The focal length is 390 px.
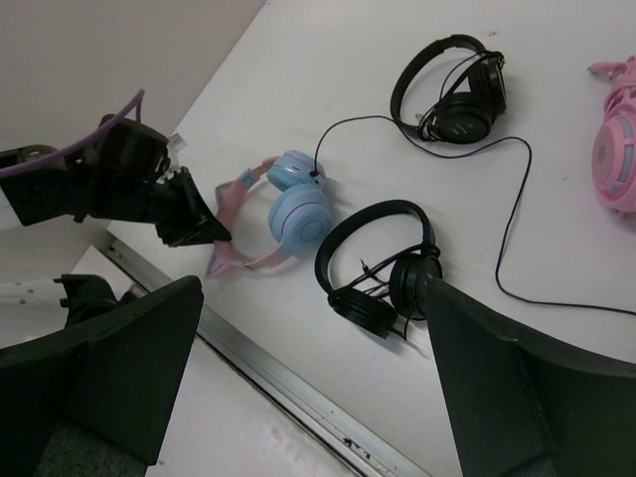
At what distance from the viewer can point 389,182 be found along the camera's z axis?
53.5cm

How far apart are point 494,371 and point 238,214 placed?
1.930 feet

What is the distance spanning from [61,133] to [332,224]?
538 mm

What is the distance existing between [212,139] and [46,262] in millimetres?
398

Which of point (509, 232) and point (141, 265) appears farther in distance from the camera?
point (141, 265)

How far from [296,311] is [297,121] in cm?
33.7

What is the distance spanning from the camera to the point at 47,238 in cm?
73.2

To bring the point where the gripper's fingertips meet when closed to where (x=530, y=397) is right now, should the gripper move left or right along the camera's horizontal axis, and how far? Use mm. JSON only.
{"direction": "right", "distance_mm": 44}

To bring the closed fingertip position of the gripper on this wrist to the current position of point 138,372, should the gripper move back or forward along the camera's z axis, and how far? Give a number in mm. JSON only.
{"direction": "back", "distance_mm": 48}

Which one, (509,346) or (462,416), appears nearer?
(509,346)

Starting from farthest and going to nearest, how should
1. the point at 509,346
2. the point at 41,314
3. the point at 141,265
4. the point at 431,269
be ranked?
the point at 141,265
the point at 41,314
the point at 431,269
the point at 509,346

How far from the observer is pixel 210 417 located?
0.502 metres

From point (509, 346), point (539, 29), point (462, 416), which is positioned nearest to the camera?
point (509, 346)

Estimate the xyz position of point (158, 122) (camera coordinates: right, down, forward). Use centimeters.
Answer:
(-35.6, -23.9, 82.1)

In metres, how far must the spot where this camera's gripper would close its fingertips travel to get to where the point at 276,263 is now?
0.406

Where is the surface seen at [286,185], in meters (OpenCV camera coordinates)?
(-0.054, -0.067, 0.524)

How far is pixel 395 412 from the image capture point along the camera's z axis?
40.7 centimetres

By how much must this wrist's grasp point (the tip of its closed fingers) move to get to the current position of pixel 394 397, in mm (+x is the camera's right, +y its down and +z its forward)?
(77, 154, 265)

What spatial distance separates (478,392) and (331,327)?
1.289 feet

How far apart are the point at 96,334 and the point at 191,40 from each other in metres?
0.882

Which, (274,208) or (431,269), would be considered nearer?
(431,269)

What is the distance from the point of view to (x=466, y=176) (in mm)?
485

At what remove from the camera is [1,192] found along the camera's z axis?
14.63 inches

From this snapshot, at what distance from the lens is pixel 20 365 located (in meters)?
0.065

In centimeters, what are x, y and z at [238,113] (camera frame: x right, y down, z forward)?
(-17.2, -23.9, 76.4)

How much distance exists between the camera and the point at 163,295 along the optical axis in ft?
0.386

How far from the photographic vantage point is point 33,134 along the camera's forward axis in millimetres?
668
